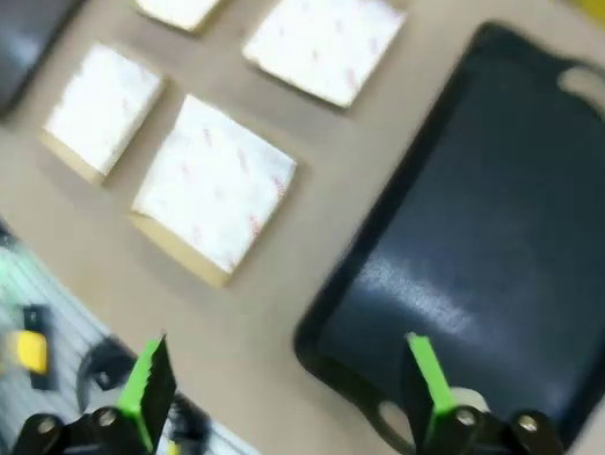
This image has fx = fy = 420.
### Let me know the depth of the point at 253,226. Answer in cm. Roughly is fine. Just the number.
41

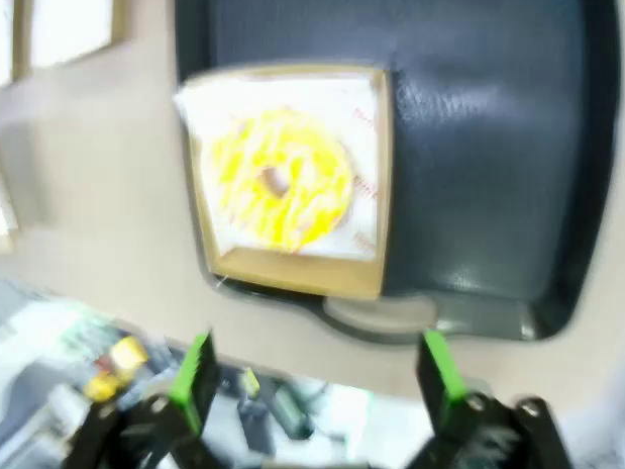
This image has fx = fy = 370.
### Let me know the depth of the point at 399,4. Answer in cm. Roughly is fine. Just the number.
19

